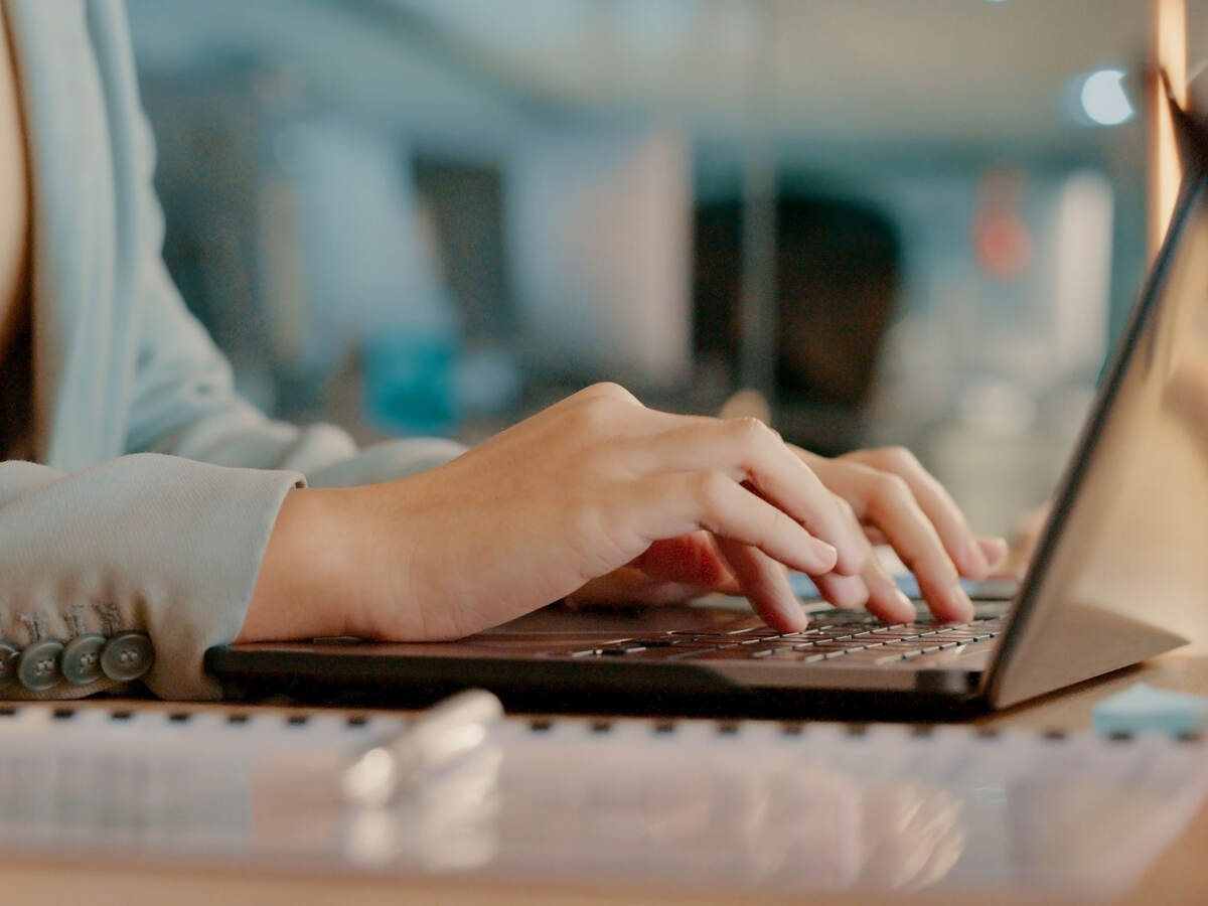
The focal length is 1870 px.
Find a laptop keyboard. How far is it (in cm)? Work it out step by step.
Pixel: (803, 645)
Edge pixels: (550, 652), (1003, 627)
Size in the image = √((1003 − 550)² + (652 − 627)²) = 454 px
Physical size ≈ 14.3 cm
Depth = focal length × physical size ÷ size in the image = 1870 × 14.3 ÷ 454 = 58.9 cm
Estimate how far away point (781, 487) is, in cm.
61.3
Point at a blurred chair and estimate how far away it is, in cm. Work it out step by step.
Pixel: (807, 308)
Edge pixels: (778, 201), (848, 448)
Size in the image = √((848 − 778)² + (448 − 201)²) = 257 px
Physical size ≈ 38.1 cm
Depth = focal length × physical size ÷ size in the image = 1870 × 38.1 ÷ 257 = 277.2 cm
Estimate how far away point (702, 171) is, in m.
2.804
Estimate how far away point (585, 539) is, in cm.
58.8
